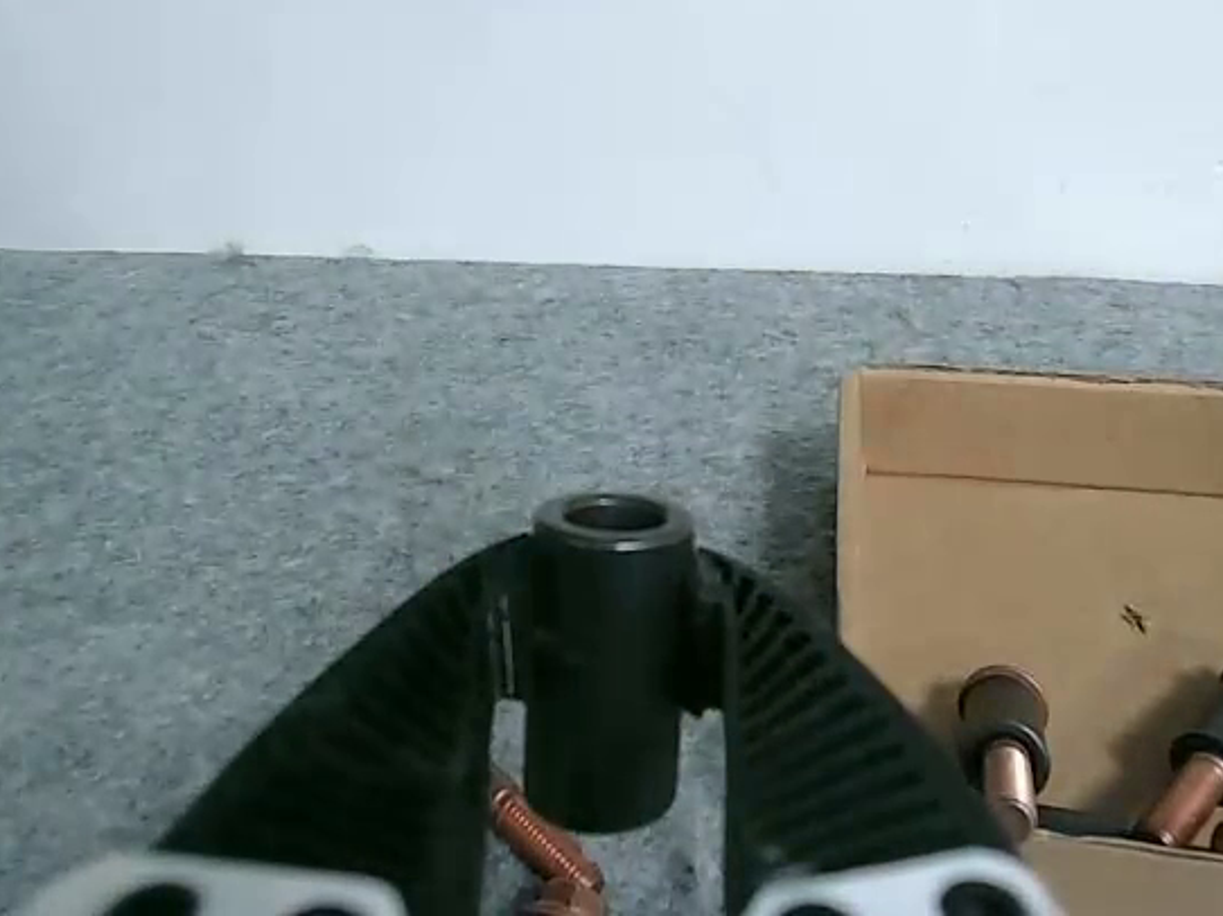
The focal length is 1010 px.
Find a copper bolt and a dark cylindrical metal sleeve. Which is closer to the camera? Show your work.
Copper bolt: at (542, 847), depth ≈ 21.9 cm
Dark cylindrical metal sleeve: at (614, 556), depth ≈ 11.5 cm
Depths: 11.5 < 21.9
Closer to the camera: dark cylindrical metal sleeve
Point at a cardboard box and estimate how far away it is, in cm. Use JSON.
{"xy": [1115, 538], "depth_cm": 30.8}
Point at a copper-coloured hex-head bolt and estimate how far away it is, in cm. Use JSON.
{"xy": [1000, 700], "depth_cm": 23.1}
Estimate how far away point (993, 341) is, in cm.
41.0
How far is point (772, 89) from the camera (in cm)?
42.3
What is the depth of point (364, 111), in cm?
44.2
